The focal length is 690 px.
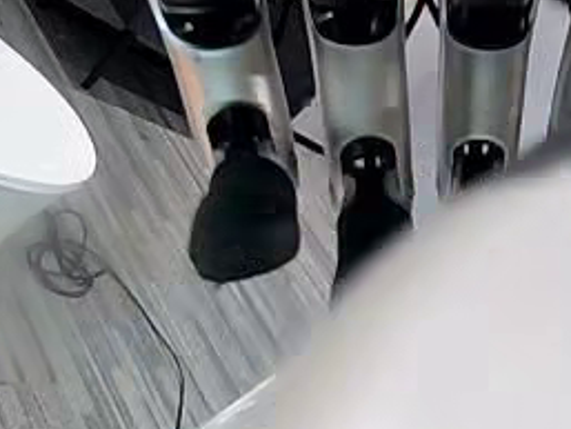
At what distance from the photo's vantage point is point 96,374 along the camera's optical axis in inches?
42.53

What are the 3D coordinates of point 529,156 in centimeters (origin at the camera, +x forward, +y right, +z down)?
(7.2, 2.6, -0.6)

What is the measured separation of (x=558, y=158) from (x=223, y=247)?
6.0 centimetres

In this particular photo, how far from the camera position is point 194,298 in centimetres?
135.0

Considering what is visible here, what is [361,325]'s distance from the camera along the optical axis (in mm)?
60

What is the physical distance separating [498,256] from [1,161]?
30.52 inches

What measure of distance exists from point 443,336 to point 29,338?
1085mm

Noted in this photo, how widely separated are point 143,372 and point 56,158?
16.91 inches

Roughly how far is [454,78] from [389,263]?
57 mm

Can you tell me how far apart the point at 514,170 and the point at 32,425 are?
1022mm

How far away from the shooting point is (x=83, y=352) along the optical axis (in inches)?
43.14

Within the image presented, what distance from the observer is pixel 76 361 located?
3.534 feet

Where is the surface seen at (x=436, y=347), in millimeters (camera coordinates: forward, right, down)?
(59, 13, 12)

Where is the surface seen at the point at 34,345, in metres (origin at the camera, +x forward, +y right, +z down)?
(1.062, -0.340, 0.186)

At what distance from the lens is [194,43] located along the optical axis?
114 mm

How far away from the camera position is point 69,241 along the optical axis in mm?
1232

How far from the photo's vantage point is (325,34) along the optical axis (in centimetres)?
11.6

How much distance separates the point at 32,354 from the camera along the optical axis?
3.452ft
